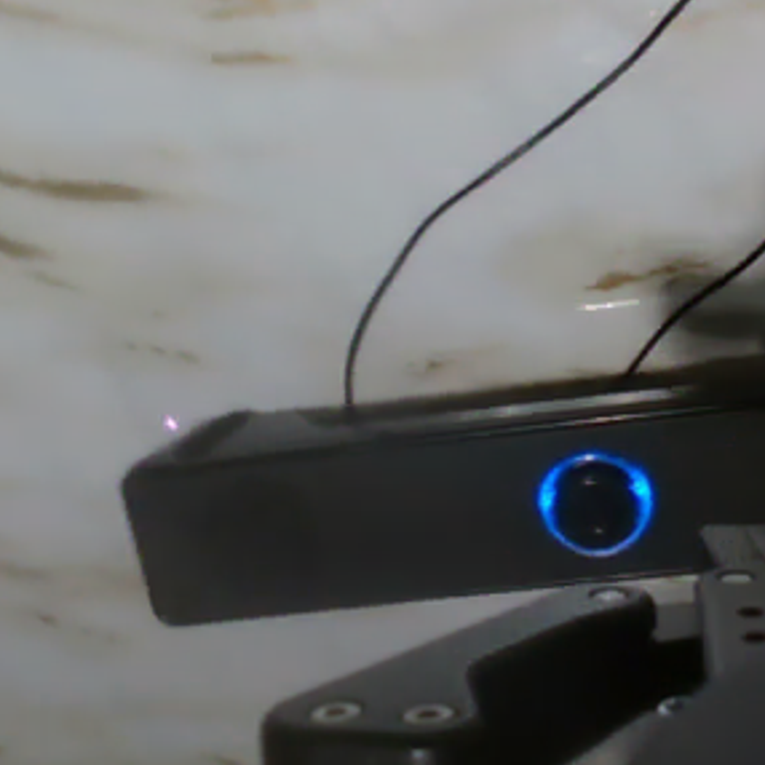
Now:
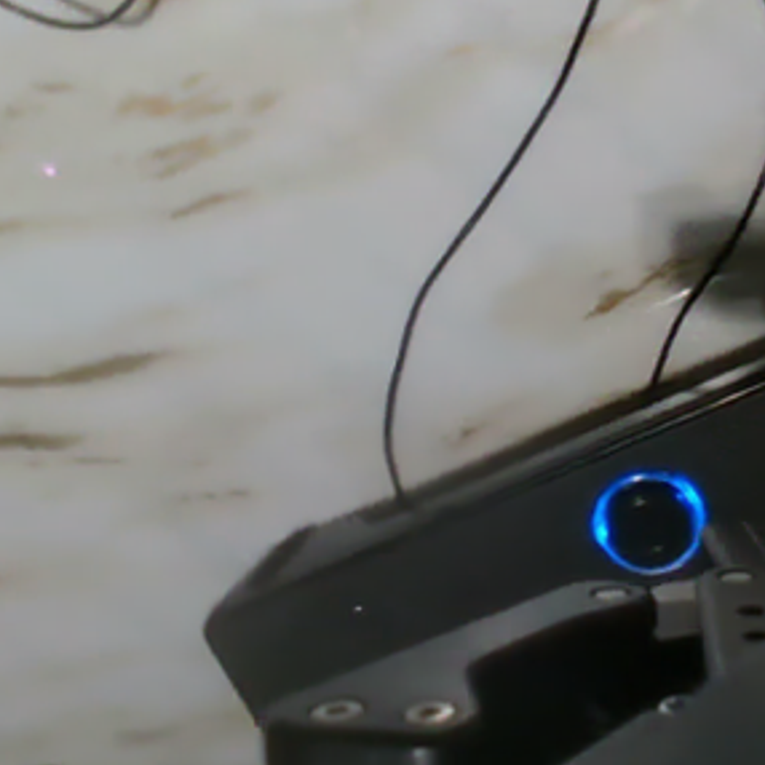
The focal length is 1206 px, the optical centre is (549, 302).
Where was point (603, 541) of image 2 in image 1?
[545, 510]
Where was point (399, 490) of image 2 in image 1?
[349, 403]
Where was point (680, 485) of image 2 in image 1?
[635, 476]
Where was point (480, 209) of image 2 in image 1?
[518, 151]
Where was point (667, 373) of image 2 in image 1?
[646, 366]
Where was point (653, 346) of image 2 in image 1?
[641, 337]
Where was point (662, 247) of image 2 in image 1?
[680, 246]
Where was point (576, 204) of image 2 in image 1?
[613, 176]
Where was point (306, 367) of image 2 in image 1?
[295, 252]
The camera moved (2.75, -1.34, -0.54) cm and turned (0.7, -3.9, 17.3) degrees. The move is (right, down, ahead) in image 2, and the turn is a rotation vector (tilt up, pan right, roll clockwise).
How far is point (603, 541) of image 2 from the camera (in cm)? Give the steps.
Match in image 1: (545, 510)
Lens distortion: small
Corrected for the turn = (545, 510) rotated by (-0.7, 3.9, -17.3) degrees = (691, 505)
Disparity in x = 691 - 603 = 88 px
Pixels from centre = 691 - 549 = 142 px
Depth = (focal length · move right - pixels from centre · move ahead) / disparity = (1206 · 2.75 - 142 · (-0.54)) / 88 = (3316.5 - (-76.68)) / 88 = 3393.18 / 88 = 38.6 cm
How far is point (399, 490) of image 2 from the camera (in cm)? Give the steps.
Match in image 1: (349, 403)
Lens distortion: small
Corrected for the turn = (349, 403) rotated by (-0.7, 3.9, -17.3) degrees = (472, 459)
Disparity in x = 472 - 399 = 73 px
Pixels from centre = 472 - 549 = -77 px
Depth = (focal length · move right - pixels from centre · move ahead) / disparity = (1206 · 2.75 - (-77) · (-0.54)) / 73 = (3316.5 - 41.58) / 73 = 3274.92 / 73 = 44.9 cm
